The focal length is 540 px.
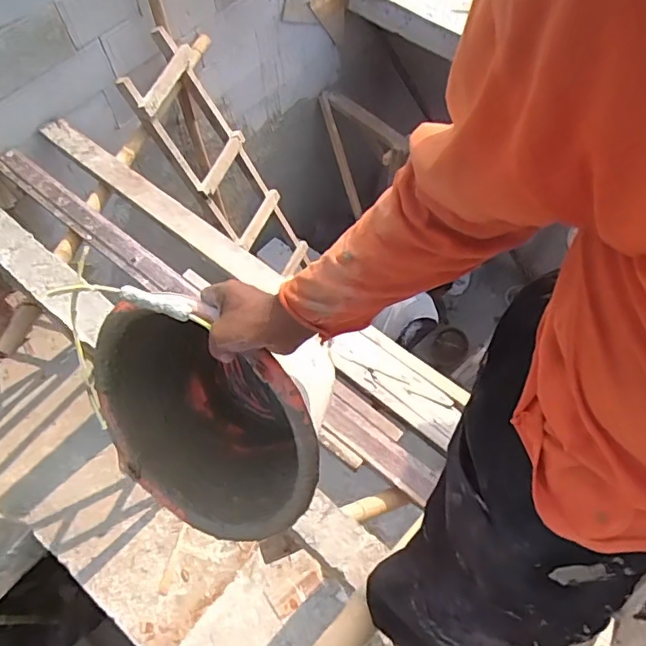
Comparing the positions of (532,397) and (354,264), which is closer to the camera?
(532,397)

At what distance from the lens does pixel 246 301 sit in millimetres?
516

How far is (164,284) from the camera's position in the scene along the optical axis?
1.778 metres

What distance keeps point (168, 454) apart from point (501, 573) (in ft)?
1.355

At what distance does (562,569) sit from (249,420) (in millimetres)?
470

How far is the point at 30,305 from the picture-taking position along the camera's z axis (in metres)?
1.773

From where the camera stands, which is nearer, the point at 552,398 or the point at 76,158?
the point at 552,398

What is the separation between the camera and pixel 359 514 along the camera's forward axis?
1434 mm

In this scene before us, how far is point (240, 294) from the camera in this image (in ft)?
1.719

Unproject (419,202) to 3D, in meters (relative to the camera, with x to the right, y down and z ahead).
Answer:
(0.068, -0.086, 0.383)

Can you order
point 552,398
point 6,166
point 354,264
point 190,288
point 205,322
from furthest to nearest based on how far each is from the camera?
1. point 6,166
2. point 190,288
3. point 205,322
4. point 354,264
5. point 552,398

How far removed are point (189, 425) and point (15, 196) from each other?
1.847m

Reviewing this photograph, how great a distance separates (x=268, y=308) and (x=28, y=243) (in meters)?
1.356

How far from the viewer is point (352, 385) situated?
156.2cm

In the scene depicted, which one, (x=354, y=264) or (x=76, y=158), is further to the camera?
(x=76, y=158)

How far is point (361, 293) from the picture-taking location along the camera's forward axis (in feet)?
1.495

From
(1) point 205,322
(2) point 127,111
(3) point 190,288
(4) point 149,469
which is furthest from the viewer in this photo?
(2) point 127,111

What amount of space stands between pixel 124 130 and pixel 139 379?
2004mm

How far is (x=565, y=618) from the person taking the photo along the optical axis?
18.79 inches

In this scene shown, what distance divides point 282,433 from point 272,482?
0.106 metres

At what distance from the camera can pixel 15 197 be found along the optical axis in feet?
6.949

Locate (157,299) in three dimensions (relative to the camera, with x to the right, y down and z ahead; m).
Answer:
(-0.170, -0.024, 0.556)

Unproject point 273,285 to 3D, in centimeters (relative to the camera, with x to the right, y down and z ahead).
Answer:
(-16.3, -12.3, 179.3)
